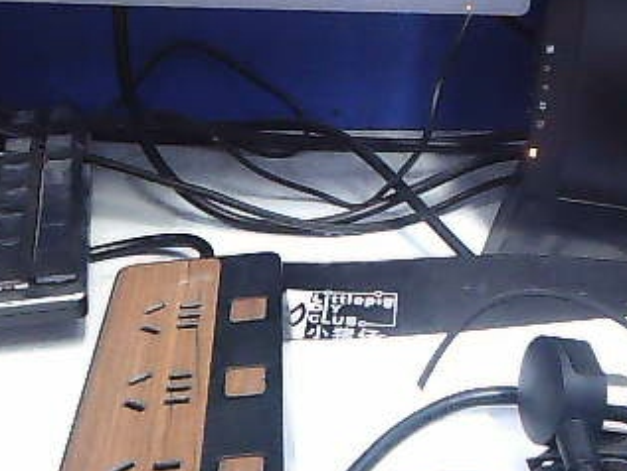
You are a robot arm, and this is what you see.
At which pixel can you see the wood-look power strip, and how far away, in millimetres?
x=161, y=452, 283 mm
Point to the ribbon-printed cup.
not found
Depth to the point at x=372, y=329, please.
388 mm
